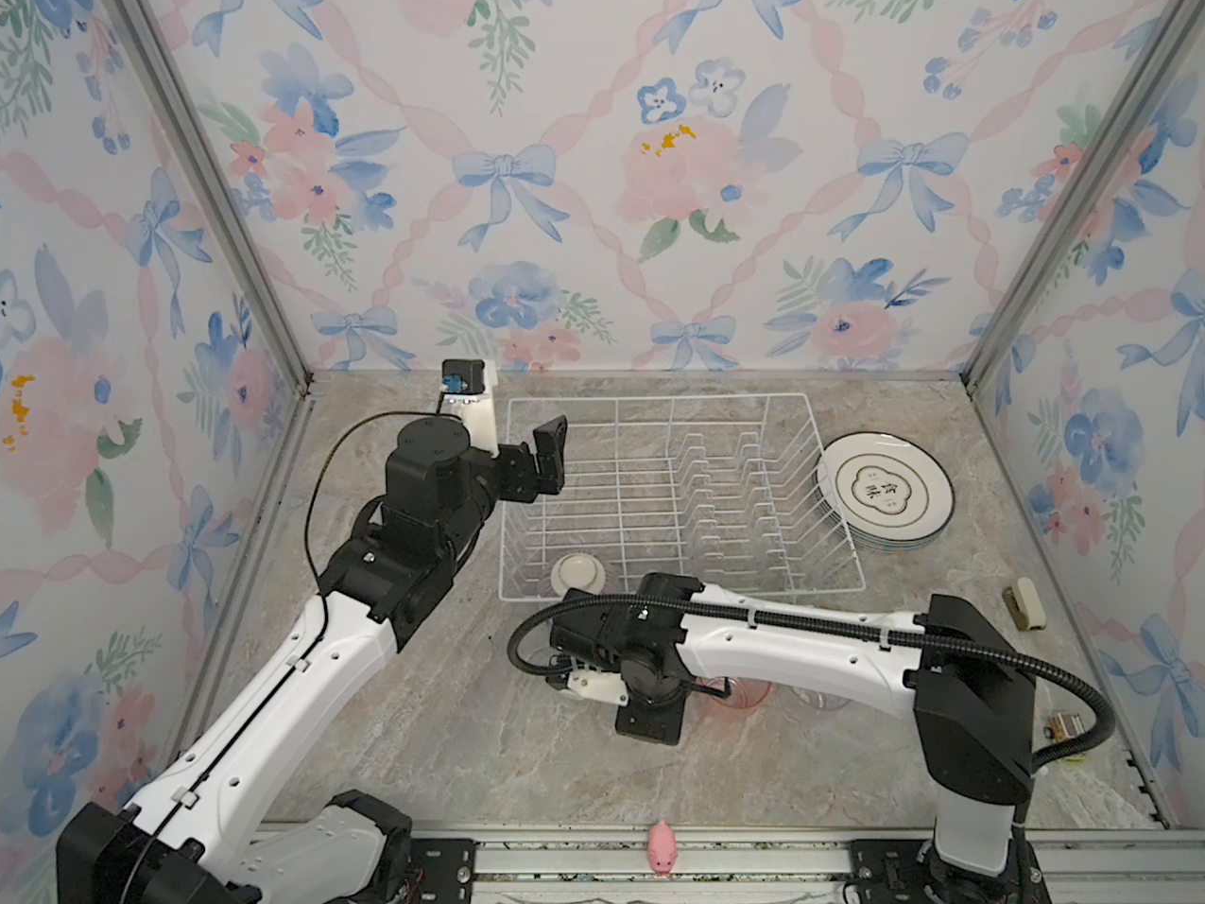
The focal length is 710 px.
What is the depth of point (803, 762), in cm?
83.7
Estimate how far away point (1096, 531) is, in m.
0.97
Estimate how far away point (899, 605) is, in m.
0.96
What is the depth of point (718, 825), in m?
0.80
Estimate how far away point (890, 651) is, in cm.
48.2
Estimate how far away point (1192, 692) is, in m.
0.81
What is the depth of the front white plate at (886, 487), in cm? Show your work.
Physical size ≈ 19.4 cm
Edges: (820, 487), (951, 487)
Apparent size = 951 − 820 = 131 px
Distance = focal length × physical size / apparent size = 710 × 19.4 / 131 = 105.1 cm
